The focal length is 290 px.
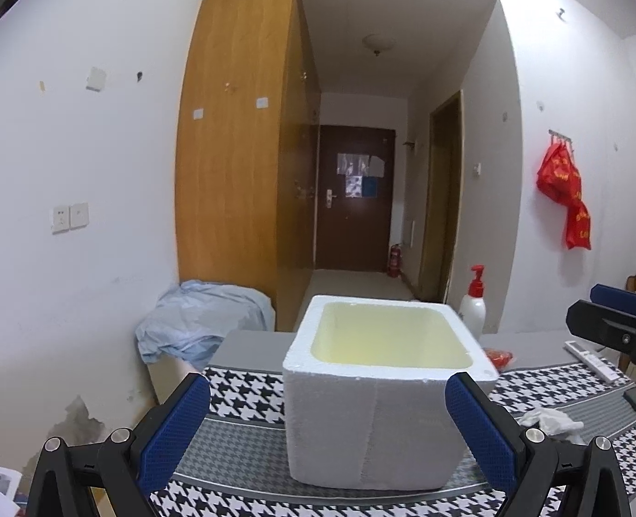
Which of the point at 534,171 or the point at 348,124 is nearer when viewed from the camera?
the point at 534,171

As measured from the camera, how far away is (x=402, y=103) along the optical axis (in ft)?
11.506

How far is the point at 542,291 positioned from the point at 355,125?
320.6 centimetres

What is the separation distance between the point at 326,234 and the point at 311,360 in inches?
148.61

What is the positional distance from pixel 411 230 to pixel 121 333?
10.373ft

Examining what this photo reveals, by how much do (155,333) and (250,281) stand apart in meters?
0.591

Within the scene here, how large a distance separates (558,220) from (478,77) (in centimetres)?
115.8

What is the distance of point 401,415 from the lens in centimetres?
20.0

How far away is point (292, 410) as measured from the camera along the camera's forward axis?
208 mm

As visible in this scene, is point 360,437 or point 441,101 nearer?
point 360,437

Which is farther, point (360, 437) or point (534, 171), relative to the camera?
point (534, 171)

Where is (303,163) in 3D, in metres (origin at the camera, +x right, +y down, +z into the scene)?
(-0.131, -0.836, 2.391)

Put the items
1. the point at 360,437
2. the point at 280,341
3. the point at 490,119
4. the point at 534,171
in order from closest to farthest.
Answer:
the point at 360,437 < the point at 280,341 < the point at 534,171 < the point at 490,119

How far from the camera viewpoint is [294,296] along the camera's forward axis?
223.3 cm

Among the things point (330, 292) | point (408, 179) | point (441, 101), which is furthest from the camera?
point (408, 179)

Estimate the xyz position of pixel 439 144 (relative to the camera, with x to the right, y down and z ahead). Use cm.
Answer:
(120.5, -119.3, 254.6)

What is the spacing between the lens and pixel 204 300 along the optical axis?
52.68 inches

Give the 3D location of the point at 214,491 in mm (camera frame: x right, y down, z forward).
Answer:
(-115, 244, 213)

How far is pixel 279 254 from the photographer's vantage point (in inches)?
61.31

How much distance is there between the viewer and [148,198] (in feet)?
3.861

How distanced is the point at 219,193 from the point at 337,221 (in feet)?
8.641

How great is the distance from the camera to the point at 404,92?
3244mm

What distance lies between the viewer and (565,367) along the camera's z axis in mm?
411
